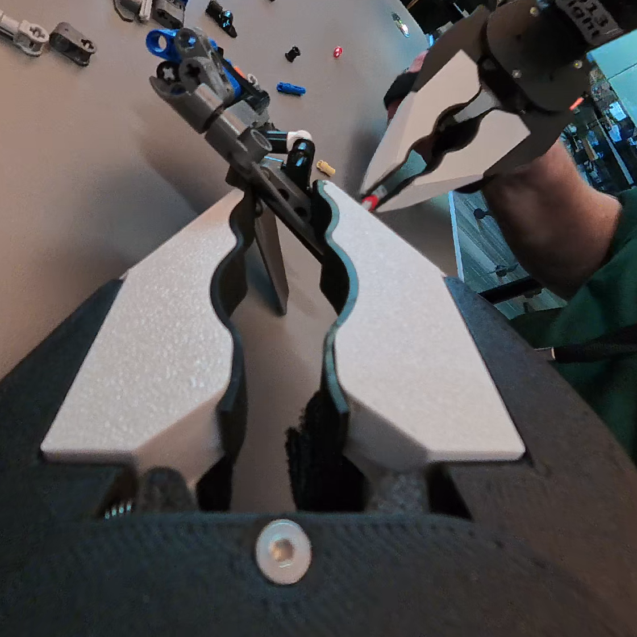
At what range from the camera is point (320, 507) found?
183 mm

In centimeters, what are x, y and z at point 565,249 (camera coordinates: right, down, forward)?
(22.1, -7.0, 42.8)

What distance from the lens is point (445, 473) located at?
6.7 cm

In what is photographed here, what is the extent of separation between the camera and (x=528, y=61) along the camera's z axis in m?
0.252

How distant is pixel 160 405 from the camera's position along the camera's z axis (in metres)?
0.071

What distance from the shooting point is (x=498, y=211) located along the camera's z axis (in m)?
0.418

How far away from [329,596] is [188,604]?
14 millimetres

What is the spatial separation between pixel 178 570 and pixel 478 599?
0.100 feet

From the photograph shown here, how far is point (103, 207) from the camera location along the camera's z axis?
0.484ft

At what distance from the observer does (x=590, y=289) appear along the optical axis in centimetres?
35.3

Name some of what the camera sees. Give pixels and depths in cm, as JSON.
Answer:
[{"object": "grey-blue lego assembly", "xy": [212, 96], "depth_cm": 10.5}]

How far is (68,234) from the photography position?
0.136 metres

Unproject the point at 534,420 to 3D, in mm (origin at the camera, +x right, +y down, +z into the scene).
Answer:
(31, 13, 73)

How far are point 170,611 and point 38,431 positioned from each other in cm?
3.3
